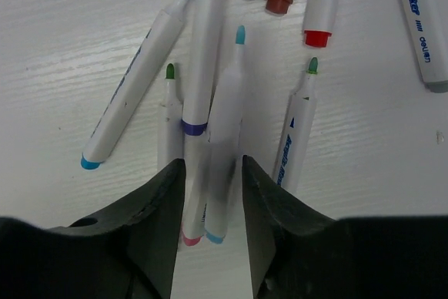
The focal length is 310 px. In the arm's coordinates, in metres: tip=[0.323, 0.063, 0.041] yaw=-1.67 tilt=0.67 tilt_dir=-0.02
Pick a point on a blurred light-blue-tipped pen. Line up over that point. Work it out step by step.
Blurred light-blue-tipped pen: at (226, 115)
Where the gripper would land: (215, 156)
Error right in the image ≈ 0.006 m
Error up in the image ≈ 0.022 m
Image right, in the arm's axes = (cos(yaw), sin(yaw)) = (cos(-1.67), sin(-1.67)) = (-0.099, -0.995)
Image up, in the arm's axes = (-sin(yaw), cos(yaw)) = (0.995, -0.099)
Move = error right × image right + error up × image up = 0.006 × (-0.099, -0.995) + 0.022 × (0.995, -0.099) = (0.021, -0.008) m
New position = tip + move = (0.323, 0.063) + (0.021, -0.008) = (0.344, 0.055) m
Length of the move = √(0.021² + (-0.008)²) = 0.022 m
Lined up to begin with (within 0.02 m)? 0.022 ≥ 0.02, so no
